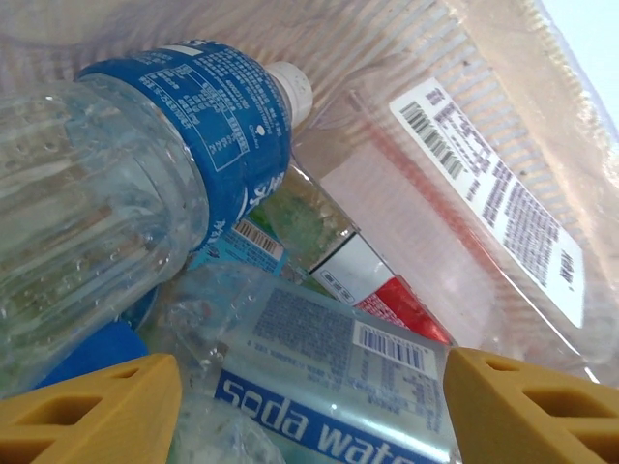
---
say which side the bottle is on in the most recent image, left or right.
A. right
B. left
B.
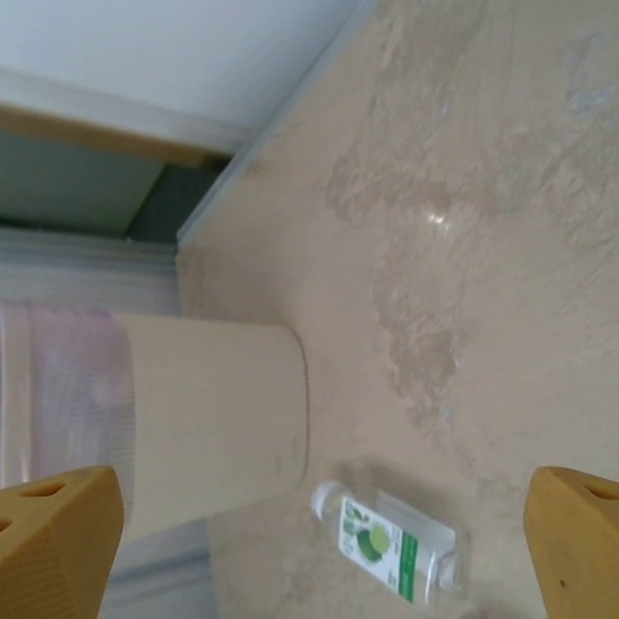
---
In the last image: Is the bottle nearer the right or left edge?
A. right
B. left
A.
